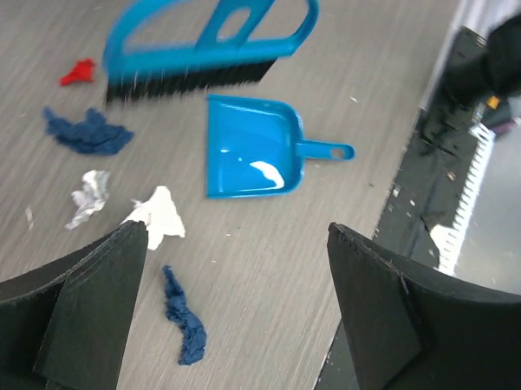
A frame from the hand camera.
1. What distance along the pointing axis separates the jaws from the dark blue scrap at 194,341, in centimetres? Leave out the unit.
2.6
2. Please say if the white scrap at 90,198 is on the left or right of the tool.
left
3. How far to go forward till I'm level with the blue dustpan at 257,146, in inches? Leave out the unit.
8.9
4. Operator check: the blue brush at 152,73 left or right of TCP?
left
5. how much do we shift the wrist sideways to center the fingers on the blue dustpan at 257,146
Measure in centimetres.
right by 2.2
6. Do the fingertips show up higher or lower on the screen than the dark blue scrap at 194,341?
Higher
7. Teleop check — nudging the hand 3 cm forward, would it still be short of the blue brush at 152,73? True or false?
True
